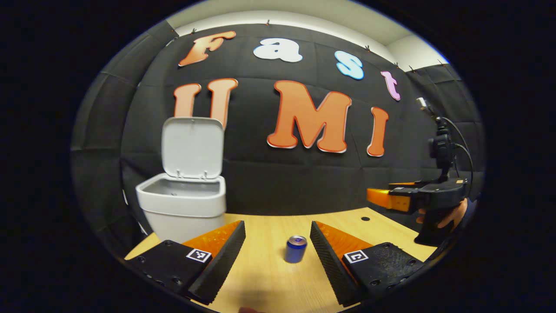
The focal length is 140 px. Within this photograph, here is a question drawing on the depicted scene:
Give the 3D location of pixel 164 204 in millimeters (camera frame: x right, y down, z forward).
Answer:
(-251, 118, 218)

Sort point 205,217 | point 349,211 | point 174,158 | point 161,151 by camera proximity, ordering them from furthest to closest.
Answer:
point 349,211 > point 161,151 > point 174,158 > point 205,217

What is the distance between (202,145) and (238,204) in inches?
14.05

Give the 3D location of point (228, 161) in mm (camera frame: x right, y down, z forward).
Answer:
(-201, 14, 542)

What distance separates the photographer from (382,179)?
0.68 meters

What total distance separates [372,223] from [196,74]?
49.91 inches

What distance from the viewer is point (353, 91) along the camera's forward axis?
56.4 centimetres

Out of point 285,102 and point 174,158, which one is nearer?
point 174,158

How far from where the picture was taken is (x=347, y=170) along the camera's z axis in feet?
2.08

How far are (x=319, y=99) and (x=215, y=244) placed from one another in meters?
0.64

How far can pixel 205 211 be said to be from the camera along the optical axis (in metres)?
0.27

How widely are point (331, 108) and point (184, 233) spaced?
2.463 feet

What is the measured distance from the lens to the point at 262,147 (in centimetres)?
54.2

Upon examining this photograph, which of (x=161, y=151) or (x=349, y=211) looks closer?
(x=161, y=151)

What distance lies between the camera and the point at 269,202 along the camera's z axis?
0.62 metres

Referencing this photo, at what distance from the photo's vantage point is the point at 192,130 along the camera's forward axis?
0.39 meters

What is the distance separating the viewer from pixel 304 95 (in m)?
0.53

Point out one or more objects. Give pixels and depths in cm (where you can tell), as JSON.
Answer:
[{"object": "table", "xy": [269, 282]}, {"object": "black cloth wall", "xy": [282, 178], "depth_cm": 58.9}]
